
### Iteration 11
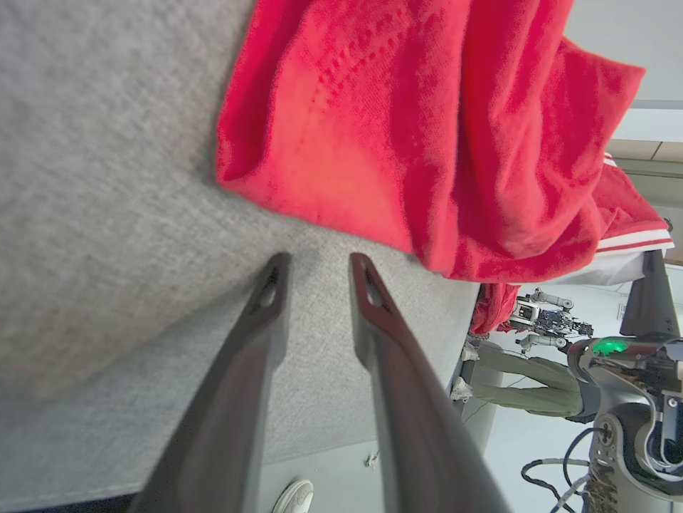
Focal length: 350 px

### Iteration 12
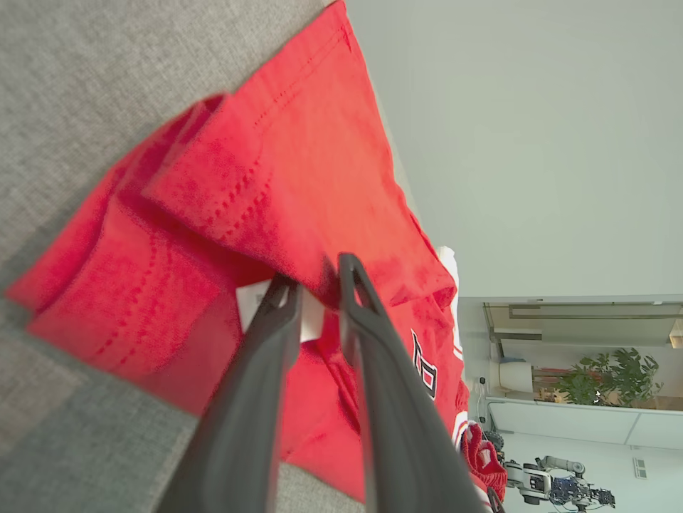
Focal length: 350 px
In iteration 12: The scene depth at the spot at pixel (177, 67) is 9.3 centimeters.
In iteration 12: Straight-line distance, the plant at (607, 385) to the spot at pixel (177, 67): 490.6 centimeters.
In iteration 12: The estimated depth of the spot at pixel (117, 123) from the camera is 7.7 centimeters.
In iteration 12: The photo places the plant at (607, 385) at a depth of 384.0 centimeters.
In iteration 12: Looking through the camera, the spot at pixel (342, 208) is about 17.7 centimeters away.
